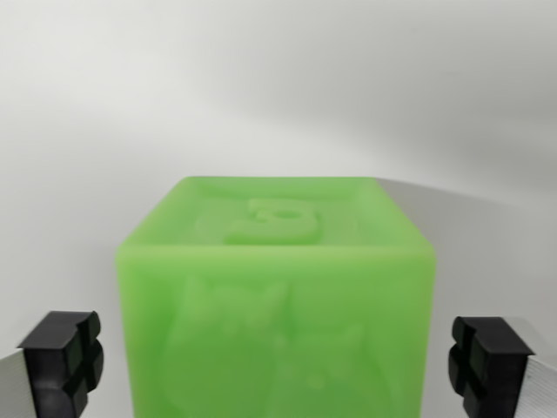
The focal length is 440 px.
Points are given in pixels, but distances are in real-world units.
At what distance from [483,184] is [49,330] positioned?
0.361 feet

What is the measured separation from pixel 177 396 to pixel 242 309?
0.83 inches

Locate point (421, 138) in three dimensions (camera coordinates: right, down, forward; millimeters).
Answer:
(35, -19, 114)

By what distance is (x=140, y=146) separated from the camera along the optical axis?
0.115 metres

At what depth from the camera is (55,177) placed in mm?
118

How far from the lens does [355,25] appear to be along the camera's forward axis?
0.350 ft

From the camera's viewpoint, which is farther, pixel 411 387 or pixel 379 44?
pixel 379 44

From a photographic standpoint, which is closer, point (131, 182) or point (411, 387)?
point (411, 387)

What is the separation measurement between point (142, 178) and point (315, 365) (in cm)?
6.9

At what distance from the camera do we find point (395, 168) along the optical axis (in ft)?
0.383

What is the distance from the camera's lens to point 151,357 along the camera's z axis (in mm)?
78

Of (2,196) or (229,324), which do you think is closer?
(229,324)

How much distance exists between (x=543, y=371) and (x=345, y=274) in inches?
1.74

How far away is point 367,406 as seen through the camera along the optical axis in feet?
0.267

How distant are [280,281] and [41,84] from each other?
0.272 feet

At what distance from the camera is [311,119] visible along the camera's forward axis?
11.3cm

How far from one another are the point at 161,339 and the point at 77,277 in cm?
6.2

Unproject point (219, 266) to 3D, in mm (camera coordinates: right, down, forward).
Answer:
(-11, 9, 74)

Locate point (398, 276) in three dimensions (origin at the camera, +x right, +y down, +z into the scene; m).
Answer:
(0.019, 0.011, 0.075)

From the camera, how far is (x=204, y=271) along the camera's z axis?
0.243 feet

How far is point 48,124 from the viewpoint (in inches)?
4.48
